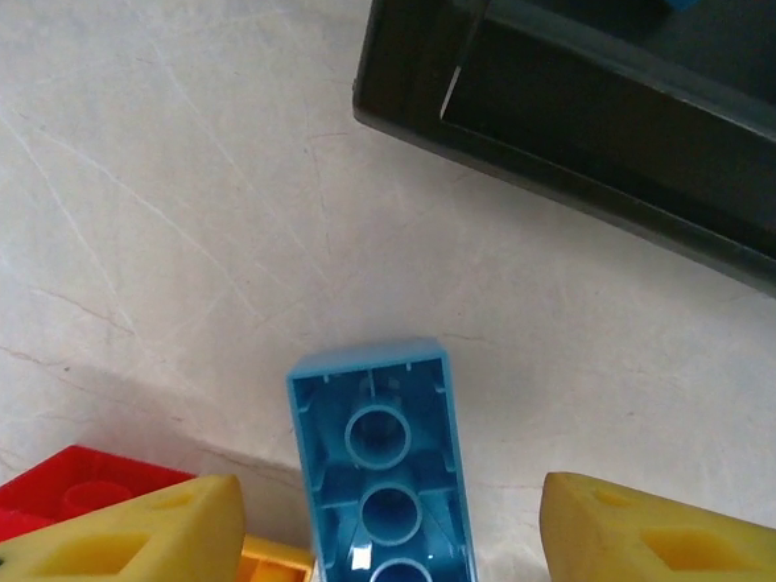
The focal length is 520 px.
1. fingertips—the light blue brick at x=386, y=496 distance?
Measured at the fingertips, my distance to the light blue brick at x=386, y=496 is 15 mm.
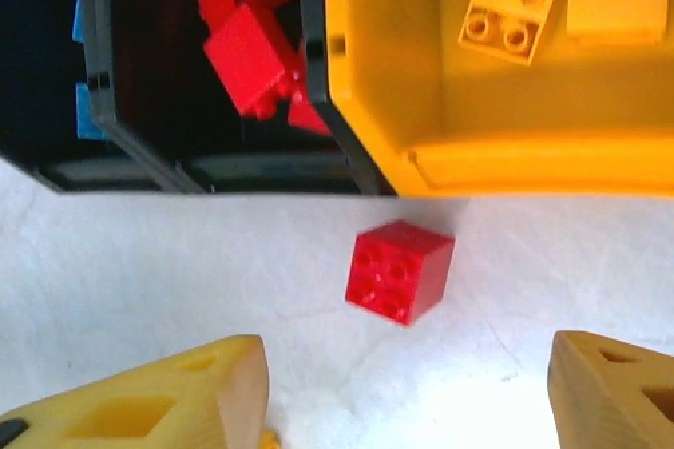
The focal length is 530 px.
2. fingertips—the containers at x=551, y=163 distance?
Measured at the fingertips, my distance to the containers at x=551, y=163 is 109 mm.
